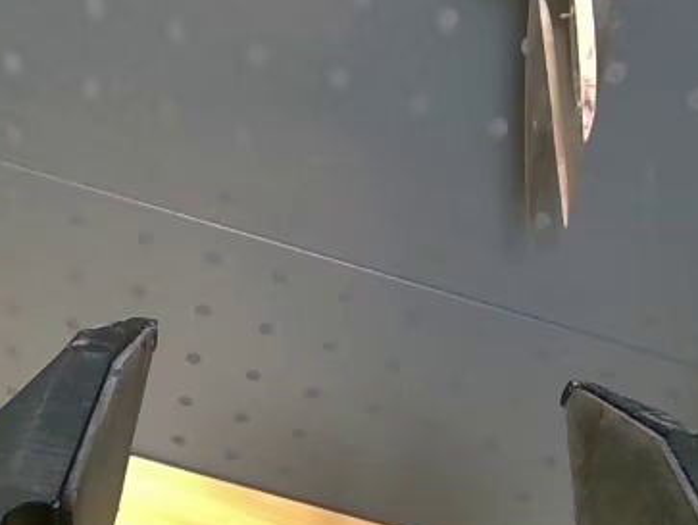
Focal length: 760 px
### Is pixel (208, 241) more distant from the camera than 100mm? Return a boolean.
True

### Along the viewing direction, how far away is pixel (664, 387)? A rough figure will do.
257mm

### Depth estimate for pixel (668, 58), please. A rough figure will do.
198mm

### Find the distance between pixel (181, 243) and the camera. A rough figure will do.
244mm

